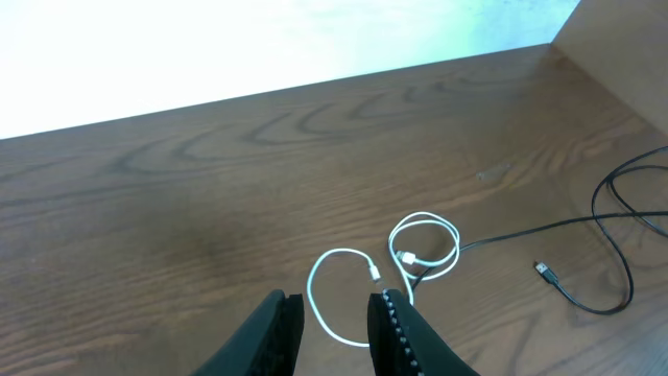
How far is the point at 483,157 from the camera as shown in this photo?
0.633 m

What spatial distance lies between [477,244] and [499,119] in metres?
0.320

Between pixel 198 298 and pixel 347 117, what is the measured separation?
0.396 m

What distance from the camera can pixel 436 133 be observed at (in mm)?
651

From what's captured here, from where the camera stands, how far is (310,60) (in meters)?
0.629

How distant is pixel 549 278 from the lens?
0.502 m

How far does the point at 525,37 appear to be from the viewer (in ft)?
2.854

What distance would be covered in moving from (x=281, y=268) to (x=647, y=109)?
92.2cm

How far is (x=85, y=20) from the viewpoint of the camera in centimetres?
42.7

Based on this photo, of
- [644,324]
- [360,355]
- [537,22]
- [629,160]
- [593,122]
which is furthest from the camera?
[537,22]

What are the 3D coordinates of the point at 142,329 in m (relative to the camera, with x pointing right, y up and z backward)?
(-0.221, -0.160, -0.382)

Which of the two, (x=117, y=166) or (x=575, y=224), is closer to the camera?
(x=117, y=166)

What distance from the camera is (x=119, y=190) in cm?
47.7

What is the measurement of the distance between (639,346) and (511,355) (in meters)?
0.198

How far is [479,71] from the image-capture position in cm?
79.9

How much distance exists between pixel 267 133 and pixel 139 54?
0.217m

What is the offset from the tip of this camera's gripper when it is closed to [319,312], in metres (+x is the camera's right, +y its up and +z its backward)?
(-0.020, -0.122, -0.330)

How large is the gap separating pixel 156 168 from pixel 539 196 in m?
0.638

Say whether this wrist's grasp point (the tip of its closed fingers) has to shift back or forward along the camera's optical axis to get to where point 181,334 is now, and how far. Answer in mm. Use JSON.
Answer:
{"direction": "forward", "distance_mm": 290}

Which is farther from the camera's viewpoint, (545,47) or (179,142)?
(545,47)

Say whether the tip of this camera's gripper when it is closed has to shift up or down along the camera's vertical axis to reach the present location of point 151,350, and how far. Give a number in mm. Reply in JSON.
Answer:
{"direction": "down", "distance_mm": 145}

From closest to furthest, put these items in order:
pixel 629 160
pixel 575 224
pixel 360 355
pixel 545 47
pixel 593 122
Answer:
pixel 360 355 → pixel 575 224 → pixel 629 160 → pixel 593 122 → pixel 545 47

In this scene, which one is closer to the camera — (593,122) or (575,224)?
(575,224)

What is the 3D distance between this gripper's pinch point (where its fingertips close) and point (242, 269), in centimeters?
37.2

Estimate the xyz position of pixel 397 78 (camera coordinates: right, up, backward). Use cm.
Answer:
(13.0, 23.6, -73.0)

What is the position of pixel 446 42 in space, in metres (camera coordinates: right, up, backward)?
(0.244, 0.325, -0.752)

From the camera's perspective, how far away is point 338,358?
39.7 centimetres
